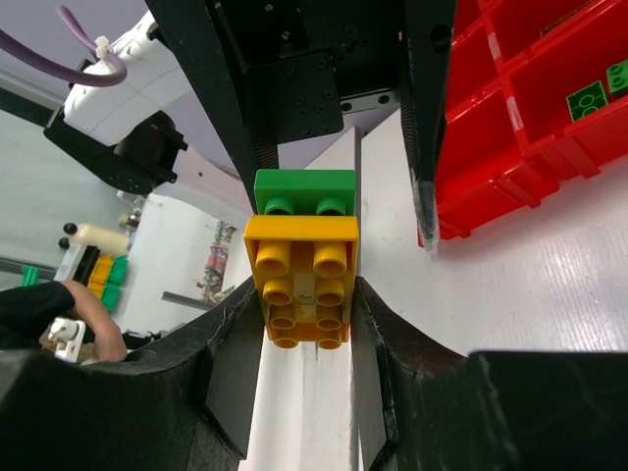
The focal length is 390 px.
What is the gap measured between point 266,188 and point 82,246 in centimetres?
254.7

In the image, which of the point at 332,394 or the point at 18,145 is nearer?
the point at 332,394

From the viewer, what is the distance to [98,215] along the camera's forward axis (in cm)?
253.9

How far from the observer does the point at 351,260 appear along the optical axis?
11.2 cm

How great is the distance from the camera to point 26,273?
2190 mm

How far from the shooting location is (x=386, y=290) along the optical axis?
57.0 centimetres

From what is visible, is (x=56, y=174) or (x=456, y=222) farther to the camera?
(x=56, y=174)

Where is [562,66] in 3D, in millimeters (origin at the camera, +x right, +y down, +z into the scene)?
(247, -171, 390)

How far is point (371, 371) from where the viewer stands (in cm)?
7.5

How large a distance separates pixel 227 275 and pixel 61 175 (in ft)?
6.58

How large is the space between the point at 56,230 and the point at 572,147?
2756 millimetres

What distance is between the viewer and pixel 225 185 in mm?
521

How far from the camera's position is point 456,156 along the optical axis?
50.5 centimetres

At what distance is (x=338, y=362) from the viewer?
593mm

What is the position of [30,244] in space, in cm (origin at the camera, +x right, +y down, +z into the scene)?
(-173.2, 6.7, 226.6)

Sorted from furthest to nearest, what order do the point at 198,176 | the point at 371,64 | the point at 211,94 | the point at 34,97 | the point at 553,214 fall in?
the point at 34,97 → the point at 198,176 → the point at 553,214 → the point at 371,64 → the point at 211,94

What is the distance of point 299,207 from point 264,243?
0.061ft

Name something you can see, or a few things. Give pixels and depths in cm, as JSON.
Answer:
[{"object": "green brick", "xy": [305, 190], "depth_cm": 11.6}, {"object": "yellow brick", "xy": [299, 286], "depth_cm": 12.3}]
